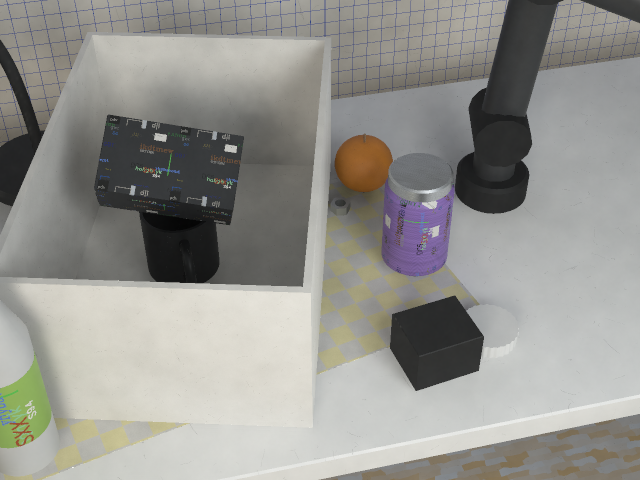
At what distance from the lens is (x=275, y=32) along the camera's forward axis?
53.39 inches

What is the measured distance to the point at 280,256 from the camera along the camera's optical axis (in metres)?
1.048

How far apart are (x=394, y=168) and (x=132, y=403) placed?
1.098 ft

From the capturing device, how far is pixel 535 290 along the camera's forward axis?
3.329 ft

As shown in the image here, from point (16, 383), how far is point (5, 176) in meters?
0.409

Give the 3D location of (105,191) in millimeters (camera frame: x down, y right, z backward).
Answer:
(-44, -196, -912)

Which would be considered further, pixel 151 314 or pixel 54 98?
pixel 54 98

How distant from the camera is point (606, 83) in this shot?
4.246 feet

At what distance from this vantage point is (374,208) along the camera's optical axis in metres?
1.110

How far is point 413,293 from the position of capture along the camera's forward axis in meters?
1.011

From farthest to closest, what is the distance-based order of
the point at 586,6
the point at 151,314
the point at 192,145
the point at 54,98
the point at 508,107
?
the point at 586,6 → the point at 54,98 → the point at 508,107 → the point at 192,145 → the point at 151,314

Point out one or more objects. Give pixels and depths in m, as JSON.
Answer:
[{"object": "jar", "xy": [417, 214], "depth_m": 0.966}, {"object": "mug", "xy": [179, 248], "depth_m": 0.977}]

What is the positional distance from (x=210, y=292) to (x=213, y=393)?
124mm

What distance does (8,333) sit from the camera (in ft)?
2.496

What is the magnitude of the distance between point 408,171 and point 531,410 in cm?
25.5

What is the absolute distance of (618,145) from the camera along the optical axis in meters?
1.195

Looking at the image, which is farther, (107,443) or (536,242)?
(536,242)

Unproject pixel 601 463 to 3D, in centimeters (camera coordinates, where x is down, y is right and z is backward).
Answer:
(36.5, 46.0, -163.1)
